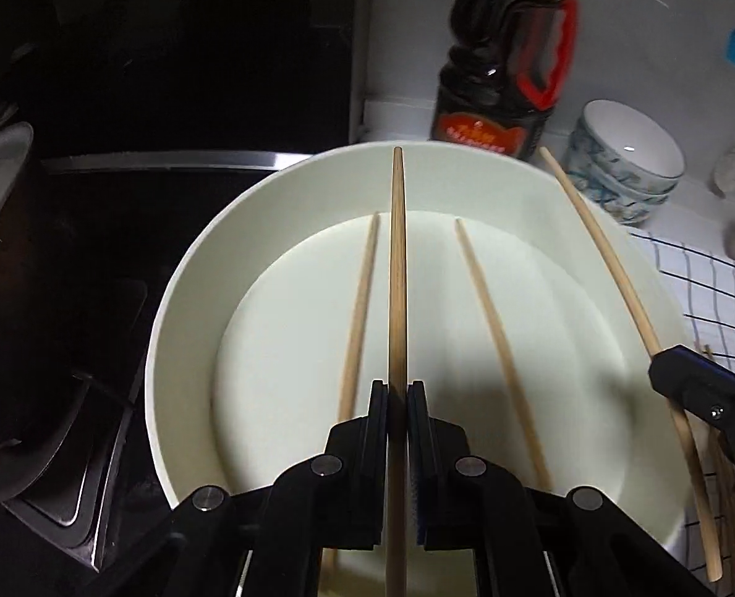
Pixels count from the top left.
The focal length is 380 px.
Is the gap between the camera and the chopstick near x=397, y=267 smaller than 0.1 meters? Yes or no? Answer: No
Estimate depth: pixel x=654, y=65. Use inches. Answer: 10 inches
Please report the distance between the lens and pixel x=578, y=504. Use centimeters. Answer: 6 centimeters
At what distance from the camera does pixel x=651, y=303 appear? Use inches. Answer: 8 inches
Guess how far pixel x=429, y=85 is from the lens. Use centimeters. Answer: 34 centimeters
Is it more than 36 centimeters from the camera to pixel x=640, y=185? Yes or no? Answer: No
